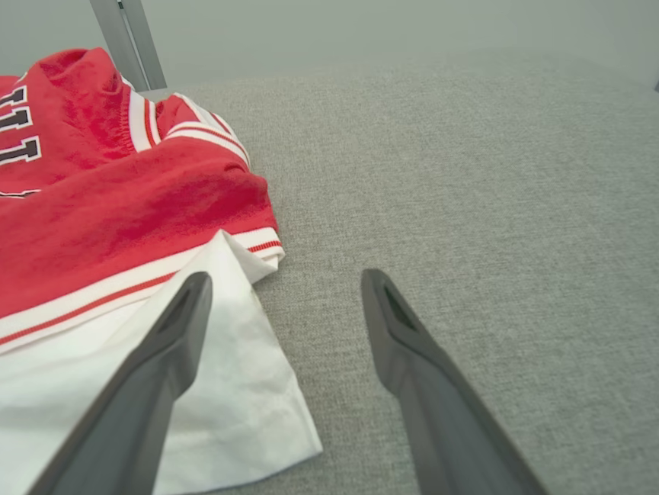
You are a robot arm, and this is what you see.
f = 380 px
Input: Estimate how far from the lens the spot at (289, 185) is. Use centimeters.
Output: 20.4
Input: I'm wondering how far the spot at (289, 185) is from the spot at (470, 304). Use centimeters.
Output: 10.6
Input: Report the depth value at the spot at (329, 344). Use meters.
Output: 0.140
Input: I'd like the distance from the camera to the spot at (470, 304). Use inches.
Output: 6.1
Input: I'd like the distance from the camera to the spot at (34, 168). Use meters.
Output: 0.191
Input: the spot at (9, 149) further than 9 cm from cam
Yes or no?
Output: yes
